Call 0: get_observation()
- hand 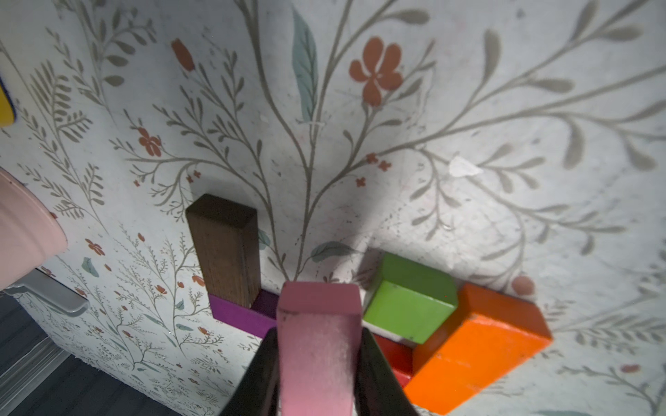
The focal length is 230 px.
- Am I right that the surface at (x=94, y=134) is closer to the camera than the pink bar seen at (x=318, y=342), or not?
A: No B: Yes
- A: No
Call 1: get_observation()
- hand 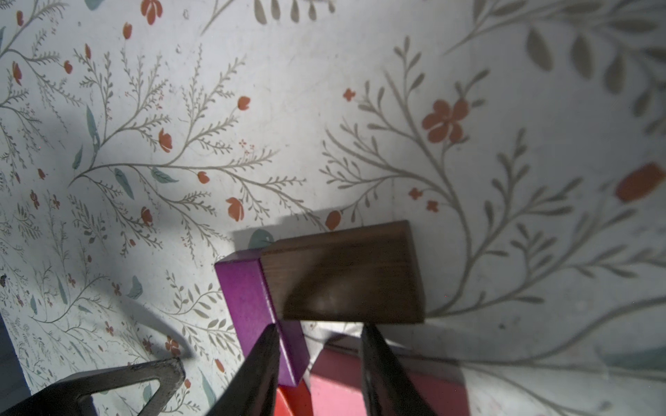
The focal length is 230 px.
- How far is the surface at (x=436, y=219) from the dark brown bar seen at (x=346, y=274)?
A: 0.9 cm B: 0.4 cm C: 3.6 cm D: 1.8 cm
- C: 3.6 cm
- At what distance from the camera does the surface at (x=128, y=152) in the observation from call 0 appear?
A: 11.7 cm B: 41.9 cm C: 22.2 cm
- A: 11.7 cm
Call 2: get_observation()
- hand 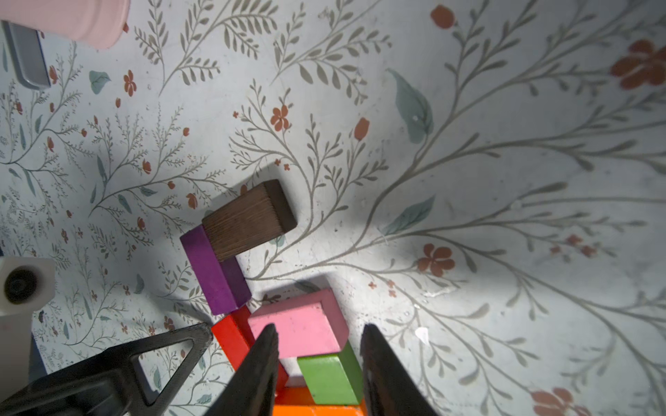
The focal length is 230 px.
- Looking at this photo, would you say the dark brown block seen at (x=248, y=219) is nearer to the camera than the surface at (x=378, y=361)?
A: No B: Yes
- A: No
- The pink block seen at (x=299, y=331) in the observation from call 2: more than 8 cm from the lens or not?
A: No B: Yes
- B: Yes
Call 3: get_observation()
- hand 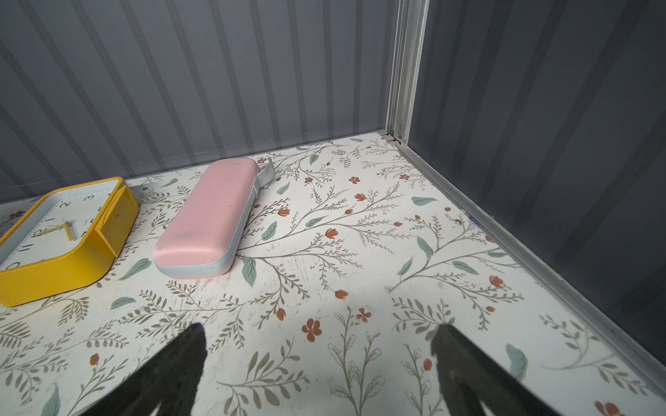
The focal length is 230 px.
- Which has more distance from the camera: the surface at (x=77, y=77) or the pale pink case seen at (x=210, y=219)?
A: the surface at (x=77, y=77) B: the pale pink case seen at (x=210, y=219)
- A: the surface at (x=77, y=77)
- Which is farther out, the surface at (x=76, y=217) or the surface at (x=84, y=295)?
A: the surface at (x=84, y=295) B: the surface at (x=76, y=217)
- B: the surface at (x=76, y=217)
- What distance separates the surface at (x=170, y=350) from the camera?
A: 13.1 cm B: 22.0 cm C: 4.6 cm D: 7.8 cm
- D: 7.8 cm
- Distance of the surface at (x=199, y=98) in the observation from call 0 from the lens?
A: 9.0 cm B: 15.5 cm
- A: 9.0 cm
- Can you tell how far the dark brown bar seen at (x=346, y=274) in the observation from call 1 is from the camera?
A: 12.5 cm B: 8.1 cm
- B: 8.1 cm
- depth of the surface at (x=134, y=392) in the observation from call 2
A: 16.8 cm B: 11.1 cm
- A: 16.8 cm
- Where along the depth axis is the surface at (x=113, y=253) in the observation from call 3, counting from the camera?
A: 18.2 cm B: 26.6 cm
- B: 26.6 cm
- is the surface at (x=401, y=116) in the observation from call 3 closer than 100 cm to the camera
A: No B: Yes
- B: Yes
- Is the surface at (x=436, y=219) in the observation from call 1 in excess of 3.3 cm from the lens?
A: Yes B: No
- A: Yes
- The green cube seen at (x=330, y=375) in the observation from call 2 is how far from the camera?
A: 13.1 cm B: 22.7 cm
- A: 13.1 cm
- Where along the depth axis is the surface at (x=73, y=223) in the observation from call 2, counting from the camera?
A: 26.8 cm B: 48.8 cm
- A: 26.8 cm
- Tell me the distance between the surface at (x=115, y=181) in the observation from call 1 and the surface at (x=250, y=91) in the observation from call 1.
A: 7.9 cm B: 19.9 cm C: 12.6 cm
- C: 12.6 cm
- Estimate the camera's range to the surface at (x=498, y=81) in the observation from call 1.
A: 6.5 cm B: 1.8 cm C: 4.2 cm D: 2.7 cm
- A: 6.5 cm
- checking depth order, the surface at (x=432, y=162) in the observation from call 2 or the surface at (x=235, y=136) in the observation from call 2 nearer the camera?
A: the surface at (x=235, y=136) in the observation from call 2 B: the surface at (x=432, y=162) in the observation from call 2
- B: the surface at (x=432, y=162) in the observation from call 2
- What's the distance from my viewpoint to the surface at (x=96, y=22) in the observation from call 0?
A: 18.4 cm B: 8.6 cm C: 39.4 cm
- B: 8.6 cm
